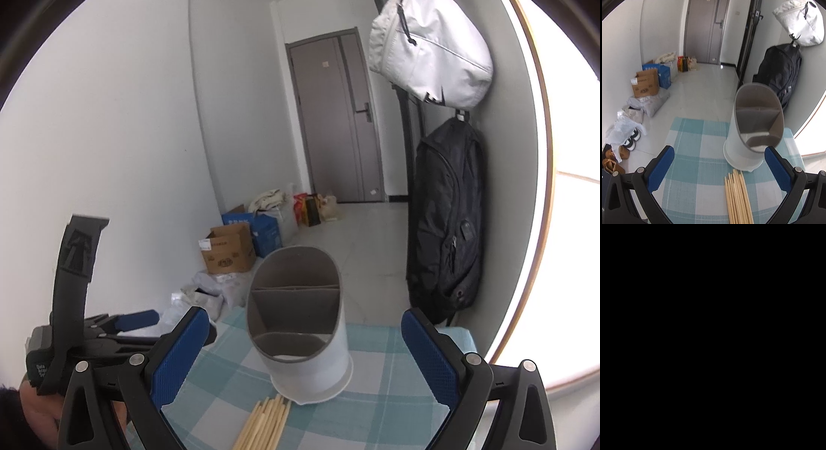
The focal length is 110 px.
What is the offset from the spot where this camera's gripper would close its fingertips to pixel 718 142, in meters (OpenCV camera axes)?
(0.005, 0.045, 0.164)

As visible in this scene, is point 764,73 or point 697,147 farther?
point 764,73

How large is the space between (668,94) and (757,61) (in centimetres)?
103.2

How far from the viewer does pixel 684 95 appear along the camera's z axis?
1.195 m

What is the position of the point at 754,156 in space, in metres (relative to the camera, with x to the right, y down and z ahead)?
(0.074, 0.081, 0.172)

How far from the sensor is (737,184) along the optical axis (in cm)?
19.9

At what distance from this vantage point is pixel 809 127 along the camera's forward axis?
1.136 feet

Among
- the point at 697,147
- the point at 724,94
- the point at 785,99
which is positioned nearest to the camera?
the point at 697,147

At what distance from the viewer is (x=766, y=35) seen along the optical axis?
73.5cm

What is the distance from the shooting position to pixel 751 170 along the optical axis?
0.216 m

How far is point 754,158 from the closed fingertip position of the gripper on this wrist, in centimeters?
9.8

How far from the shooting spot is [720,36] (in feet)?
6.147

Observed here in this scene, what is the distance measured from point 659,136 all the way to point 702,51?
2105 millimetres

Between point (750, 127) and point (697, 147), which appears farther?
point (697, 147)

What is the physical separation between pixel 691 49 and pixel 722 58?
733 millimetres

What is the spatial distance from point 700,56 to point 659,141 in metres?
2.141

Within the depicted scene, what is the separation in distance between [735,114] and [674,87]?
51.62 inches

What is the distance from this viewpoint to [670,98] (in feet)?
3.696

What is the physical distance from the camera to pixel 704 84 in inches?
57.70

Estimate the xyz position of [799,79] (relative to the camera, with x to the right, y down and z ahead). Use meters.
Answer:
(0.409, -0.164, 0.375)

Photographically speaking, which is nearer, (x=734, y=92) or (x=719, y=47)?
(x=734, y=92)

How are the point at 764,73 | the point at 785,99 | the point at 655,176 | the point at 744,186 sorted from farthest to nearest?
the point at 764,73
the point at 785,99
the point at 744,186
the point at 655,176

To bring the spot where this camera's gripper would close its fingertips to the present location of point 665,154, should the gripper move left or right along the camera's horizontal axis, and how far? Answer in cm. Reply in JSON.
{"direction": "left", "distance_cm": 5.2}

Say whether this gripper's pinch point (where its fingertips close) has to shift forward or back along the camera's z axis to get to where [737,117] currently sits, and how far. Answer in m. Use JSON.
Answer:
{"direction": "forward", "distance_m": 0.061}

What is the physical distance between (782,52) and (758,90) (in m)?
0.343

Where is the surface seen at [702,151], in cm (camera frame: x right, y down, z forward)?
(-3.0, 10.3, 26.5)

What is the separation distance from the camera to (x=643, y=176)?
5.6 centimetres
